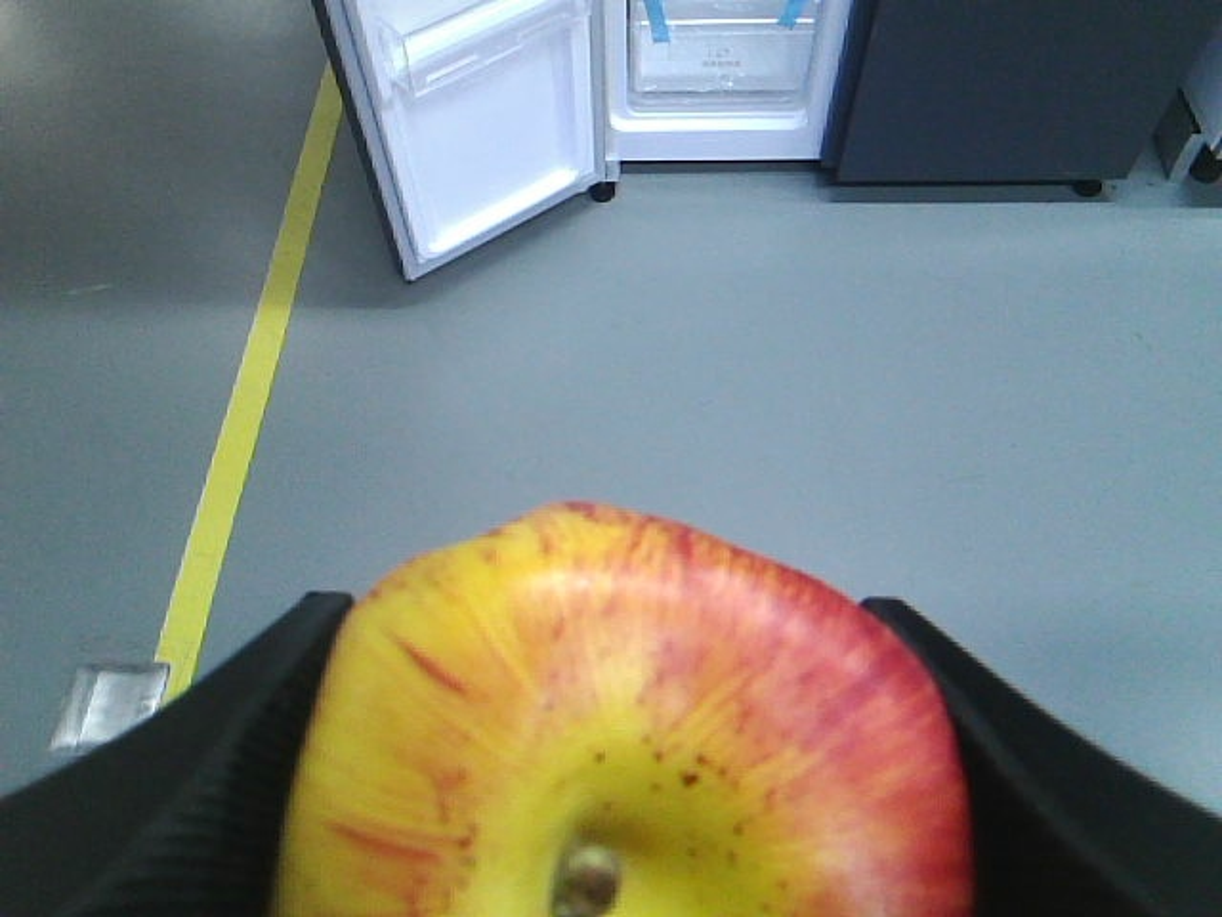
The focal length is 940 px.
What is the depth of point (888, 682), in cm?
9.1
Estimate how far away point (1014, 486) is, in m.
1.30
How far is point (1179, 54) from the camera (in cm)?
137.9
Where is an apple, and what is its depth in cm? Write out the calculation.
Pixel: (592, 711)
Edges: (316, 710), (944, 710)
Apparent size = 944 - 316 = 628 px
Physical size ~ 6.1 cm
Distance from the camera = focal length * physical size / apparent size = 940 * 6.1 / 628 = 9.1 cm
